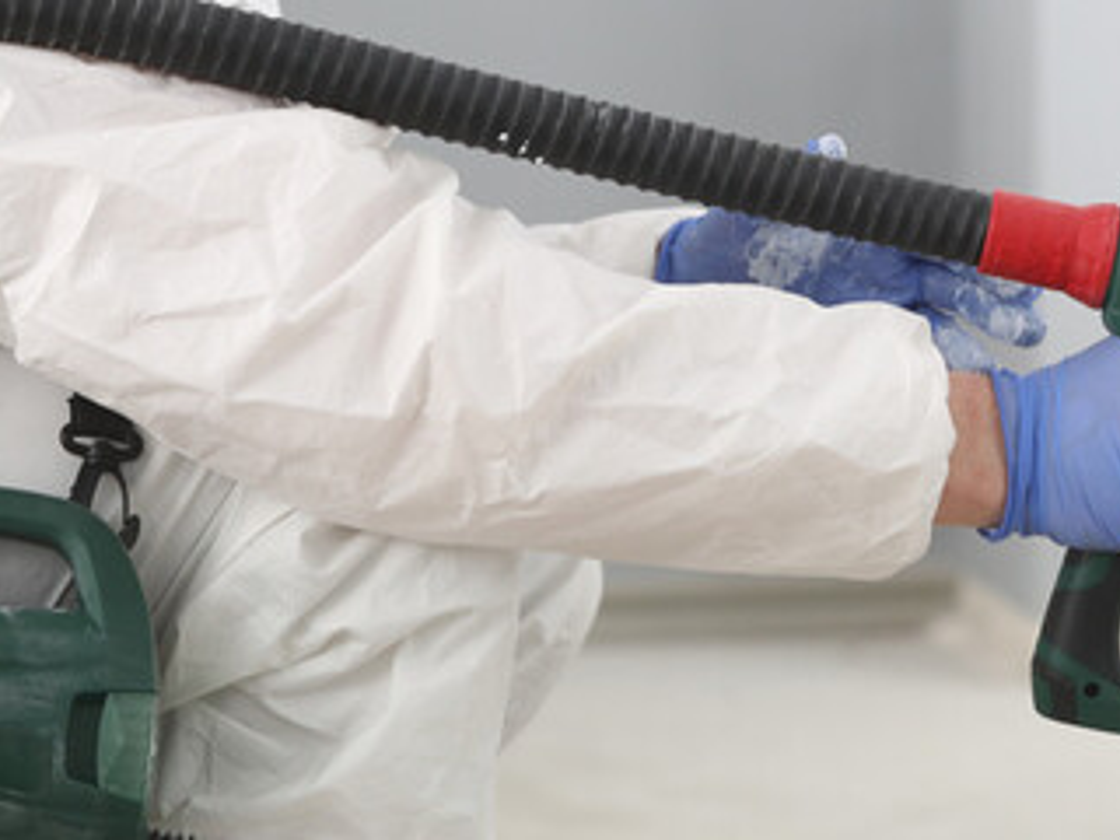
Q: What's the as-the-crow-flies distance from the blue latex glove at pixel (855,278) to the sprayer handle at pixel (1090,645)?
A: 20 centimetres
